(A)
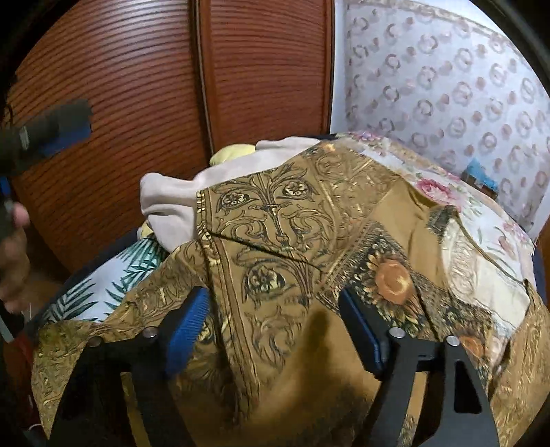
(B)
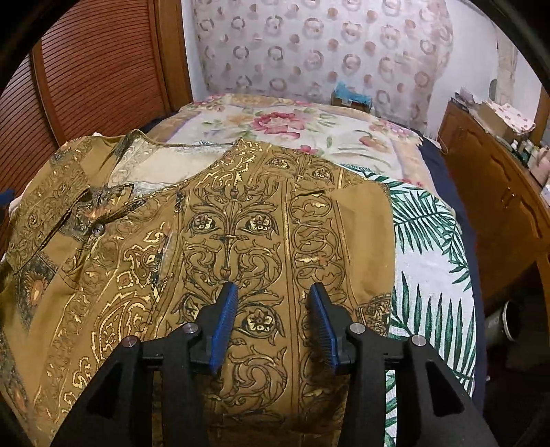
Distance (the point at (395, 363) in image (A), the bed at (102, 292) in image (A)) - 10.8 inches
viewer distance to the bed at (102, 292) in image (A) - 7.2 inches
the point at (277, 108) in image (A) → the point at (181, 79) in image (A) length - 18.2 inches
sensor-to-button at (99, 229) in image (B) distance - 6.1 inches
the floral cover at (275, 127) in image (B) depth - 33.9 inches
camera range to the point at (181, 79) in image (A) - 19.8 inches
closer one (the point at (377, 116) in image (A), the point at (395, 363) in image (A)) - the point at (395, 363) in image (A)
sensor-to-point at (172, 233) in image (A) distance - 8.4 inches
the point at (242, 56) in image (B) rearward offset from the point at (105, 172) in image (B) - 46.5 inches
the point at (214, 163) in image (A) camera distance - 20.7 inches
